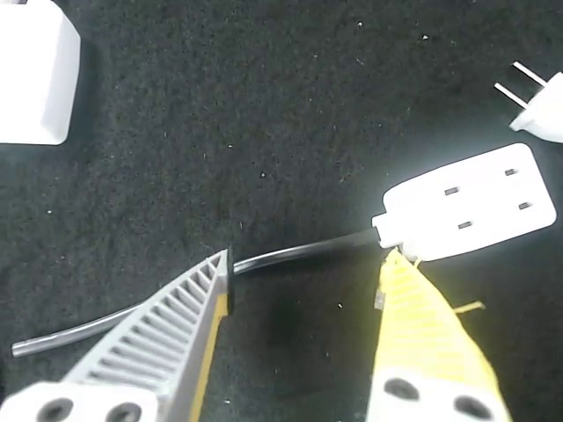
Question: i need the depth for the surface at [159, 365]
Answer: 7.8 centimeters.

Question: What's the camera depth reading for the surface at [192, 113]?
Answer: 16.5 centimeters.

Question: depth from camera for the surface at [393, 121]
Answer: 16.3 centimeters.

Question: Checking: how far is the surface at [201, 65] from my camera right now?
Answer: 17.0 centimeters.

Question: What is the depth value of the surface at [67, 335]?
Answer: 14.4 centimeters.

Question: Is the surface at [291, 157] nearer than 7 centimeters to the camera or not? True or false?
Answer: False.

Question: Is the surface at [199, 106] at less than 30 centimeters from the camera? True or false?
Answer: True.

